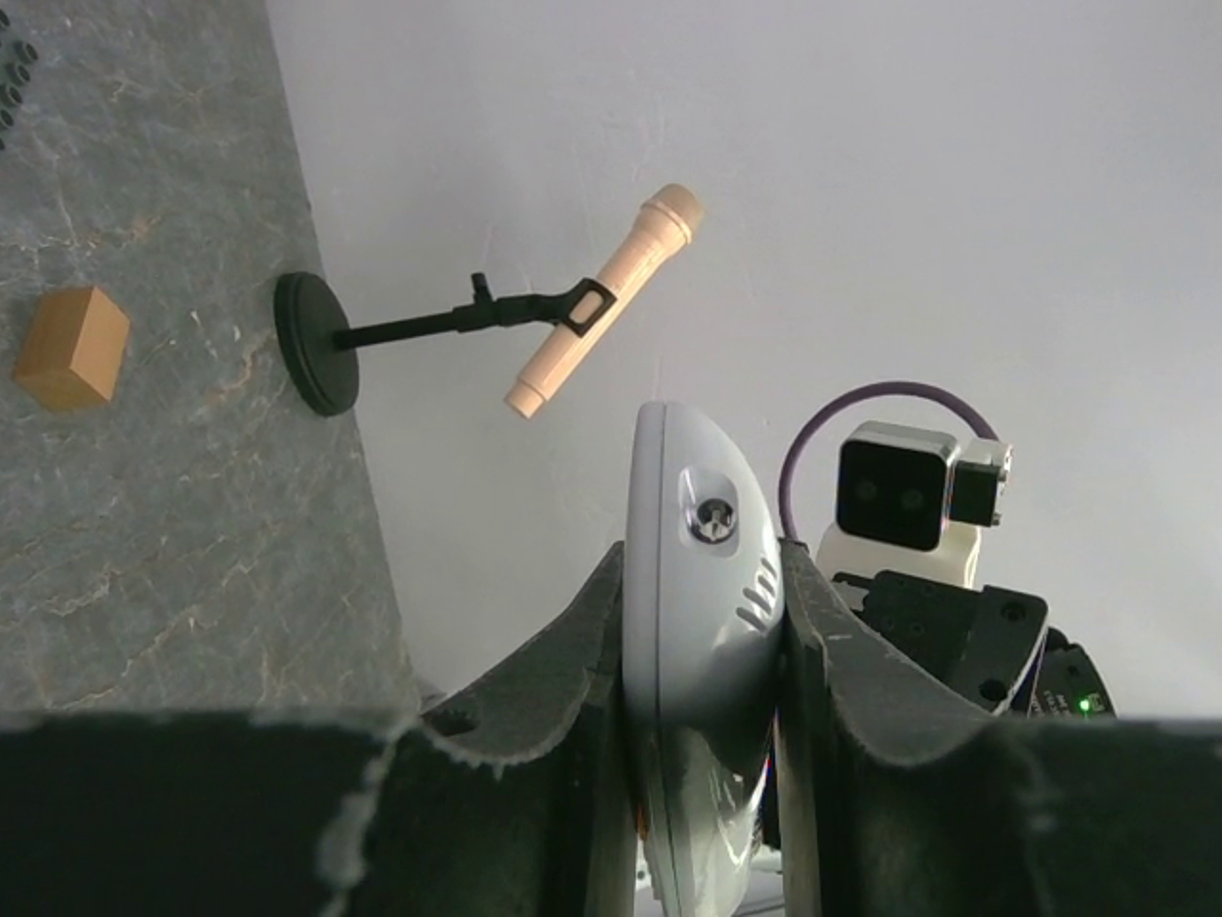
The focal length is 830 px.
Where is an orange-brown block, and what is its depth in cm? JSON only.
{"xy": [65, 371], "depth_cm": 34.1}
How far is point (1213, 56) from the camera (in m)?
0.840
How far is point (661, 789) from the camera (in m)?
0.102
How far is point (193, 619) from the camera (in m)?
0.427
